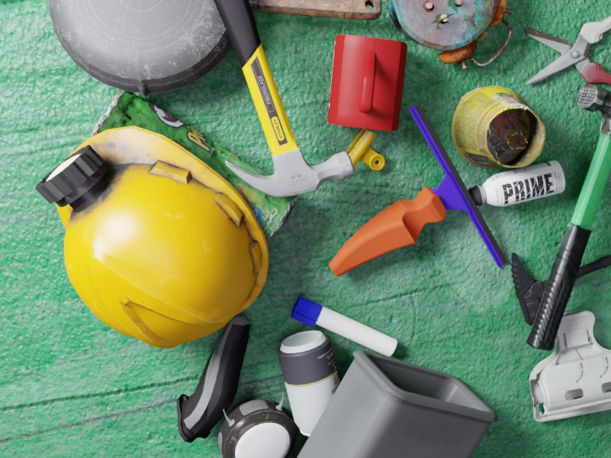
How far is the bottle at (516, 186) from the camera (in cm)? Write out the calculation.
Edge pixels: (471, 197), (564, 174)
True size ≈ 11.5 cm
Size in the image = √((564 − 471)² + (197 − 174)²) = 96 px
Focal length ≈ 770 px
Distance from the camera = focal length × true size / size in the image = 770 × 11.5 / 96 = 92.2 cm
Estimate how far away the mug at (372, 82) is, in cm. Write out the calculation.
Edge pixels: (371, 37), (360, 128)
True size ≈ 10.1 cm
Size in the image = √((371 − 360)² + (128 − 37)²) = 92 px
Distance from the camera = focal length × true size / size in the image = 770 × 10.1 / 92 = 84.5 cm
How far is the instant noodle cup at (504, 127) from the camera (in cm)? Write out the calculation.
Edge pixels: (451, 127), (545, 127)
True size ≈ 10.7 cm
Size in the image = 545 − 451 = 94 px
Distance from the camera = focal length × true size / size in the image = 770 × 10.7 / 94 = 87.6 cm
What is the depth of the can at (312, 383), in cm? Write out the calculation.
Edge pixels: (287, 337), (310, 435)
True size ≈ 12.1 cm
Size in the image = √((310 − 287)² + (435 − 337)²) = 101 px
Distance from the camera = focal length × true size / size in the image = 770 × 12.1 / 101 = 92.2 cm
